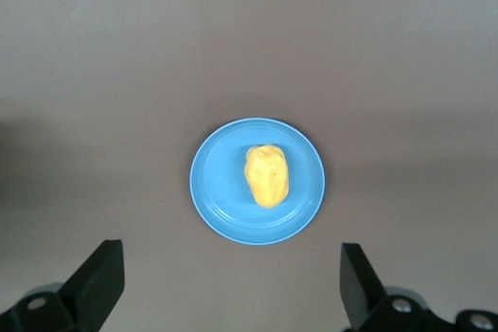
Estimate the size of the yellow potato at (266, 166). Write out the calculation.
Physical span ≈ 8.8 cm
Edges: (266, 144), (266, 207)
Span in pixels = 207 − 144 = 63 px
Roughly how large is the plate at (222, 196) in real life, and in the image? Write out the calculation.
Physical span ≈ 19.8 cm
Edges: (190, 181), (324, 181)
Span in pixels = 324 − 190 = 134 px
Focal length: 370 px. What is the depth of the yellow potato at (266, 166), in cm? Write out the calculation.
Distance = focal length × physical span ÷ span in pixels = 370 × 8.8 ÷ 63 = 51.7 cm
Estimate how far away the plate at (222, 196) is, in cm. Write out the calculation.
Distance = focal length × physical span ÷ span in pixels = 370 × 19.8 ÷ 134 = 54.7 cm
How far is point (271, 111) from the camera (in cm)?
54.2
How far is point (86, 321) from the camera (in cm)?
11.7
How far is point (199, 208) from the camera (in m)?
0.56
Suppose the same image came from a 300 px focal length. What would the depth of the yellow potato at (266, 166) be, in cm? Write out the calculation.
Distance = focal length × physical span ÷ span in pixels = 300 × 8.8 ÷ 63 = 41.9 cm
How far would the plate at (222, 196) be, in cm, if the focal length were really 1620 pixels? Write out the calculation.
Distance = focal length × physical span ÷ span in pixels = 1620 × 19.8 ÷ 134 = 239.4 cm
